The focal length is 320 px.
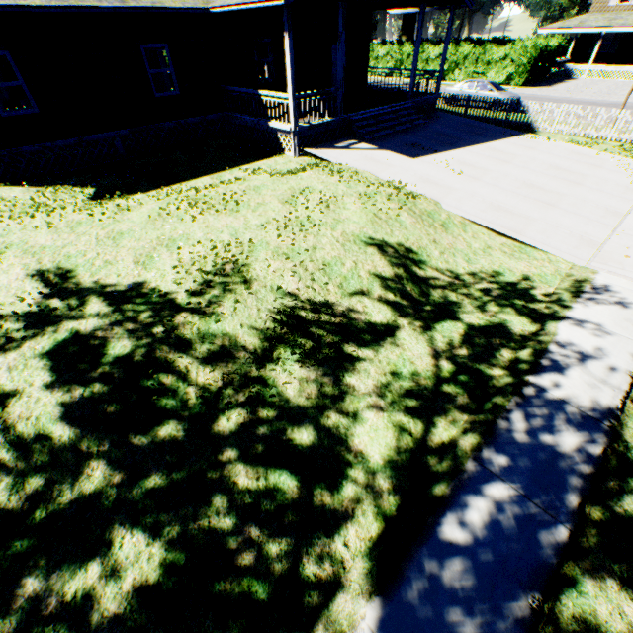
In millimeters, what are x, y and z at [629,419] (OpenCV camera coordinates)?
(4447, 1468, 4496)

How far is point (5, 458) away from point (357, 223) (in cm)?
753

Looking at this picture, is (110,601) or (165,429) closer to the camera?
(110,601)

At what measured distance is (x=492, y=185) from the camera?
10.6 meters

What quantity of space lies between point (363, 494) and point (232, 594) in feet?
5.70

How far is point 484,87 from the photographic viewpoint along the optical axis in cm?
2052

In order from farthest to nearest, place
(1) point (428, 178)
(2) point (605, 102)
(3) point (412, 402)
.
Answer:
(2) point (605, 102) > (1) point (428, 178) > (3) point (412, 402)

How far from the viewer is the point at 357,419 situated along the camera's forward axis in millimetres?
4707

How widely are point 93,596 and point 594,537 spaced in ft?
17.6

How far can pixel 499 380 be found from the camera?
202 inches

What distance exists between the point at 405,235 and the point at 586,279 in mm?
4037

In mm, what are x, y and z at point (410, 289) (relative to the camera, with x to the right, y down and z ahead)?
(2028, -584, 6797)

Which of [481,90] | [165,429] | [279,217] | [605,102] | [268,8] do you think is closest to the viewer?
[165,429]

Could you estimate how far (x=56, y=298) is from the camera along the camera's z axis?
5977 mm

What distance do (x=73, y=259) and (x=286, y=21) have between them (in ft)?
31.7

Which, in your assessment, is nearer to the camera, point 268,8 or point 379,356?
point 379,356

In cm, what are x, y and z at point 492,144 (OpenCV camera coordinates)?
(757, -740, 1364)

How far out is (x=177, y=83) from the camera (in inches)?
509

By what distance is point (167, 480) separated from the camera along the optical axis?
4039 mm

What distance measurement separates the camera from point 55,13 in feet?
32.4

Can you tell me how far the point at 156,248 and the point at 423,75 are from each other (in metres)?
16.0

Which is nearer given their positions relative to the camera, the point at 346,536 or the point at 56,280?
the point at 346,536

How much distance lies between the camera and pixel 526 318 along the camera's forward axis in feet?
20.5
